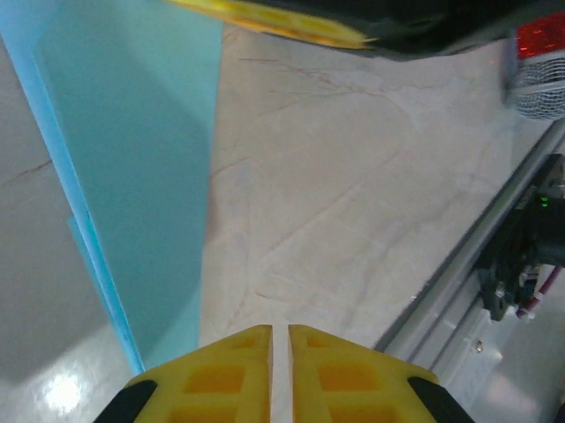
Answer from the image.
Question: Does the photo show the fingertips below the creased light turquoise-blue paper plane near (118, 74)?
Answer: yes

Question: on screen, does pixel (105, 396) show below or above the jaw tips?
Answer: below

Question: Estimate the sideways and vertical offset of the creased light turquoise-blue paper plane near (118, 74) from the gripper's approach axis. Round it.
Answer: left: 5 cm; up: 6 cm

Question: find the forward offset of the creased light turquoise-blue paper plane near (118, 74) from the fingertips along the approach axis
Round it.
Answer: 4 cm

